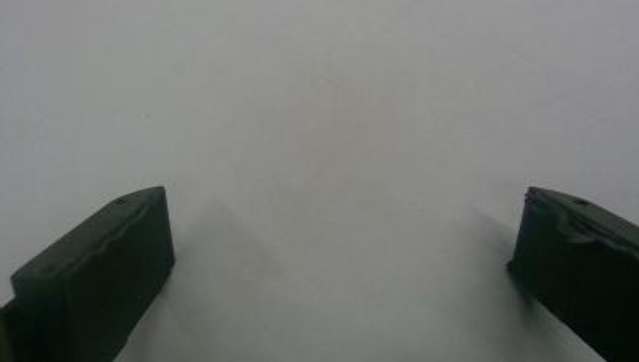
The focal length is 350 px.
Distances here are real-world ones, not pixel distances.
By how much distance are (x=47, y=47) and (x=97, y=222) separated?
0.339 ft

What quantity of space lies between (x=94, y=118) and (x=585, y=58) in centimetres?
17.4

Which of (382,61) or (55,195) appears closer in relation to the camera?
(55,195)

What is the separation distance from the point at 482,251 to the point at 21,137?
0.473 ft

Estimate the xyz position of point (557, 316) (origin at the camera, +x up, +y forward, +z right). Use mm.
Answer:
(-28, 72, 48)

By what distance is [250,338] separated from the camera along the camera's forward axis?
8.6 cm

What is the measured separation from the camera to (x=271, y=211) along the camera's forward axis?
101 millimetres

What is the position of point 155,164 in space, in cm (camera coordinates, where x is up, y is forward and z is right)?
(0.5, 10.5, -5.0)

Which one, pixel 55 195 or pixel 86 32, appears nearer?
pixel 55 195

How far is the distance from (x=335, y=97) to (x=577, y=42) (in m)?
0.094

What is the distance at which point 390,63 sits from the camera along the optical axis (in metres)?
0.126

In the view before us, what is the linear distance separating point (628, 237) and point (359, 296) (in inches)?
2.21

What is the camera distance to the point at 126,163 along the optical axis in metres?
0.107

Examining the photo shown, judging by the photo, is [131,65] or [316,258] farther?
[131,65]

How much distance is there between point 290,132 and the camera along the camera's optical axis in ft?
0.370

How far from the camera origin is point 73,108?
0.115 m

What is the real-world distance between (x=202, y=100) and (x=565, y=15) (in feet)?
0.473

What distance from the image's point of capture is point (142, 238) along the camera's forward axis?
0.072 m

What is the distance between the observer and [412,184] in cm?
10.6

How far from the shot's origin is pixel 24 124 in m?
0.112

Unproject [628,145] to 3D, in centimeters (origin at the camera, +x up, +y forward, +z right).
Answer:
(1.1, 11.2, 9.7)
